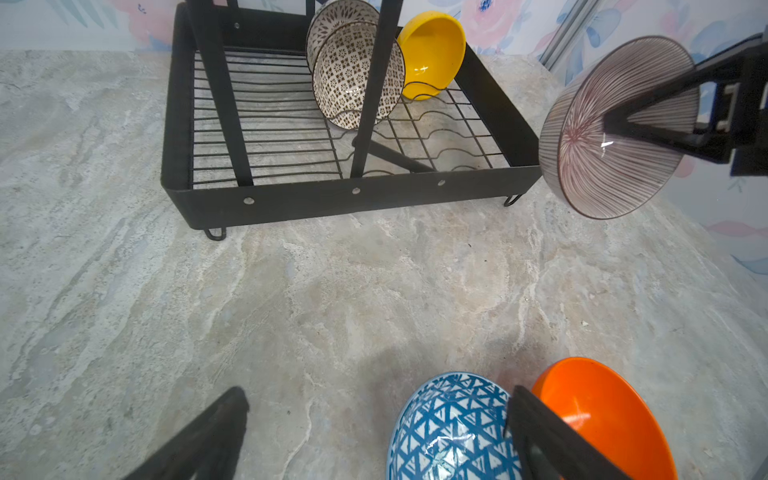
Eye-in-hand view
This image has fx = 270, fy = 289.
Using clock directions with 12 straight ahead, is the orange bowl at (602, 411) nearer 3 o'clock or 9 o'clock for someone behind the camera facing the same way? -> 3 o'clock
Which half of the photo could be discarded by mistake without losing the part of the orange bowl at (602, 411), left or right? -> left
